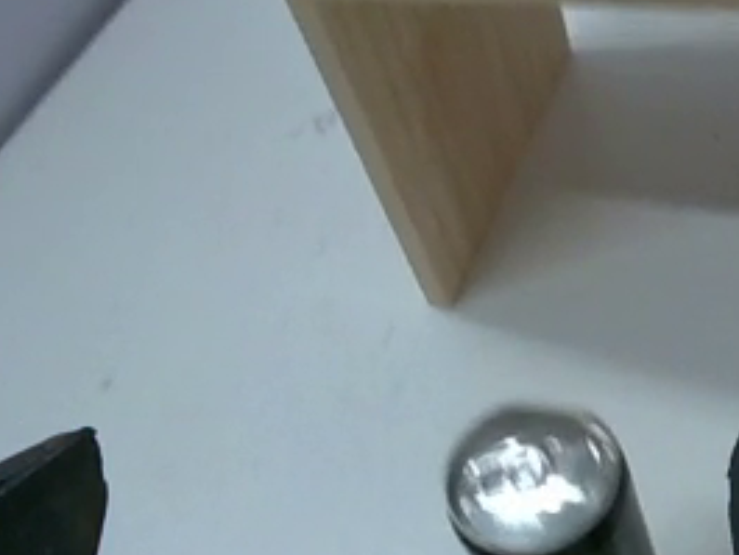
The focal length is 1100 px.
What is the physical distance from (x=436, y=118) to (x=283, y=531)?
0.211 m

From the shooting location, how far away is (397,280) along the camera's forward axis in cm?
60.2

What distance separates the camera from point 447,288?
56.9 centimetres

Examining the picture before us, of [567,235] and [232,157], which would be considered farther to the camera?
[232,157]

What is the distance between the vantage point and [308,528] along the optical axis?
52.0cm

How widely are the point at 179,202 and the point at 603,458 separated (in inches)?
17.44

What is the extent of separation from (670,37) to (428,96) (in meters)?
0.210

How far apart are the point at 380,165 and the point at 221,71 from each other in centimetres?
32.4

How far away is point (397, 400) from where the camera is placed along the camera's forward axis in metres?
0.551

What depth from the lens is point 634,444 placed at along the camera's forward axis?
48.9 centimetres

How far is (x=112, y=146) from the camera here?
0.777m

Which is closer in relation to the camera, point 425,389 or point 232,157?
point 425,389

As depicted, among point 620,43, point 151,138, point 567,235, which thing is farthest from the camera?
point 151,138

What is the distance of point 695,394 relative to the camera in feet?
1.620

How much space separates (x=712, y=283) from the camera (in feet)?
1.735

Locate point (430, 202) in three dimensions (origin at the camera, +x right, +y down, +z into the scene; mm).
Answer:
(31, -37, 540)

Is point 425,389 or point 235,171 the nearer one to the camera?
point 425,389

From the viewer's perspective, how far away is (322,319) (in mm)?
603

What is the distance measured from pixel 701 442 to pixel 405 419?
0.145 metres

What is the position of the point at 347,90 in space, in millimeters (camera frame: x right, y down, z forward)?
(-9, -78, 467)

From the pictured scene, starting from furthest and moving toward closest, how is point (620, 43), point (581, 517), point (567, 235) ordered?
point (620, 43), point (567, 235), point (581, 517)

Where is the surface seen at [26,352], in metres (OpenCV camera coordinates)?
(-0.204, 0.045, 0.670)

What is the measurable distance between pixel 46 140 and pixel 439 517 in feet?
1.499
